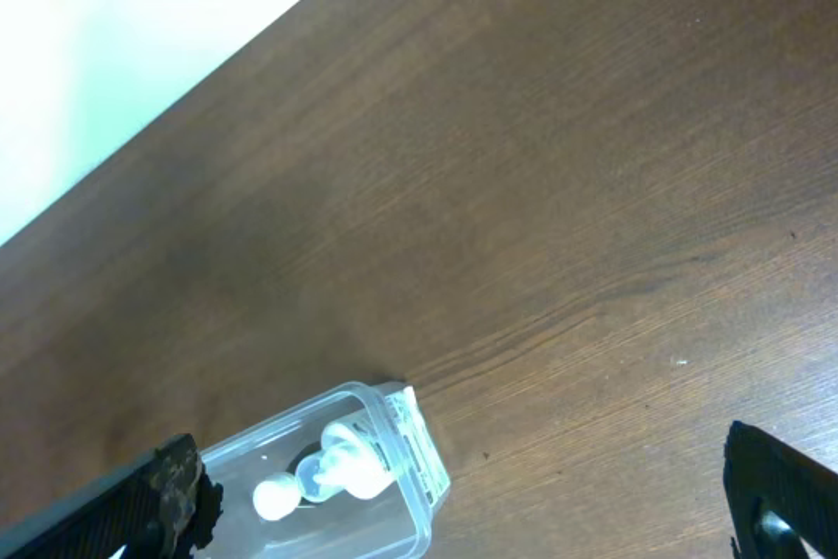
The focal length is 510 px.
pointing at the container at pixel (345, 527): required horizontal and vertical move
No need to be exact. Left 9 centimetres; down 34 centimetres
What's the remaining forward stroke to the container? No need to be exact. About 26 centimetres
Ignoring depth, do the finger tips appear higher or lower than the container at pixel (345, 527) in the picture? Higher
